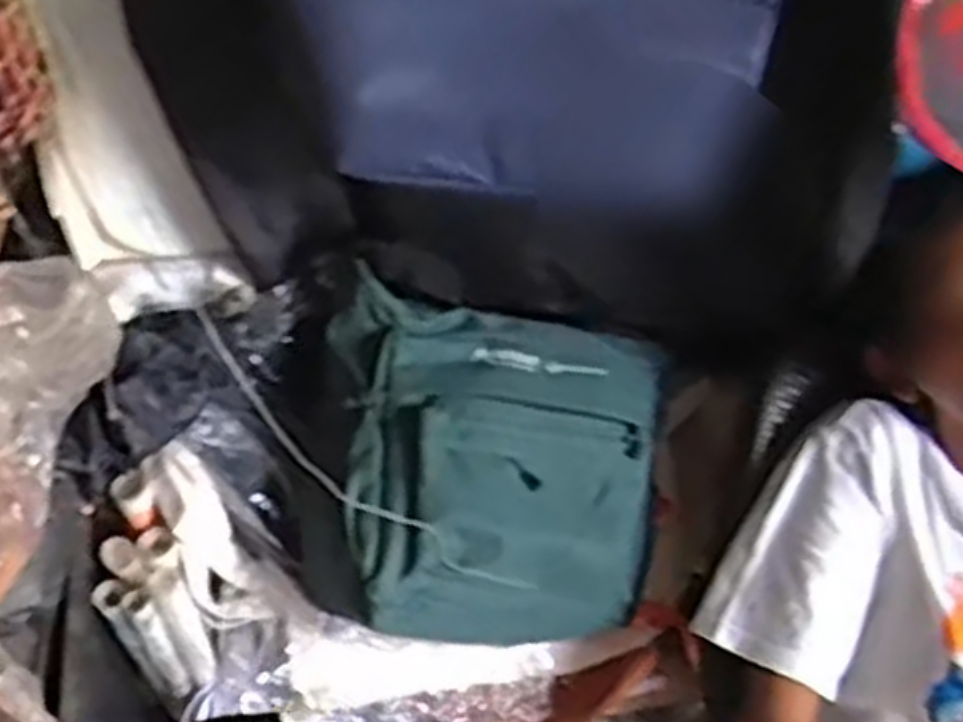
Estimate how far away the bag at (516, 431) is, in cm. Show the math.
Opposite edges: (489, 311), (492, 646)
Real span ≈ 33.3 cm
Span in the image = √((492 - 489)² + (646 - 311)²) = 335 px
Focal length ≈ 1210 px
Distance = focal length · real span / span in the image = 1210 · 33.3 / 335 = 120.3 cm
